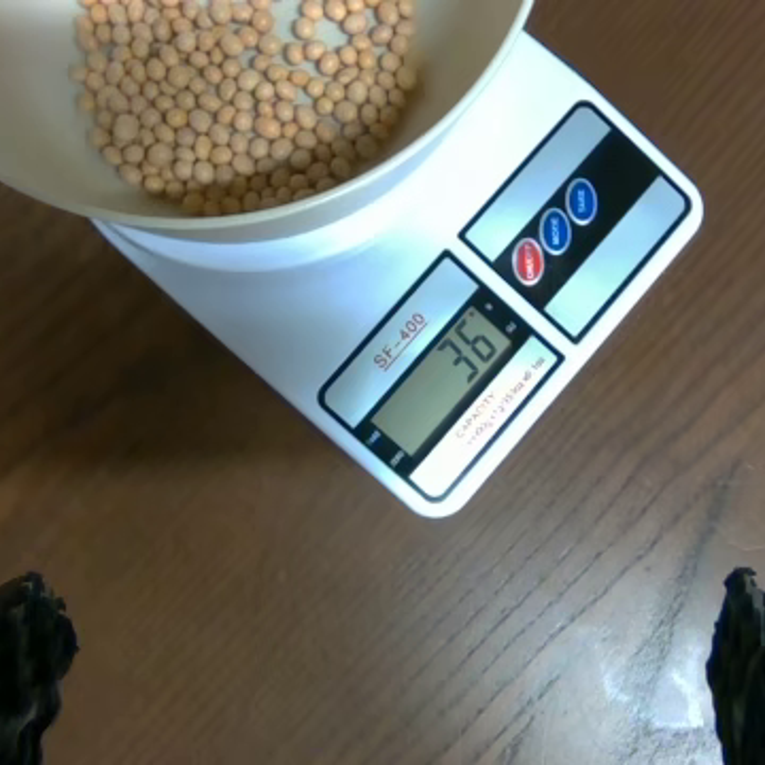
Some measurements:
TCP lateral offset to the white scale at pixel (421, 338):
0.3 inches right
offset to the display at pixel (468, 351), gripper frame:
1.0 inches right, 0.9 inches down, 5.8 inches forward
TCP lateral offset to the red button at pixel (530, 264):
1.8 inches right
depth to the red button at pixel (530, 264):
9.5 inches
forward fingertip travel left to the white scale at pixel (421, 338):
5.9 inches
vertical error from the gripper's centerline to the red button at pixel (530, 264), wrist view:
0.1 inches up
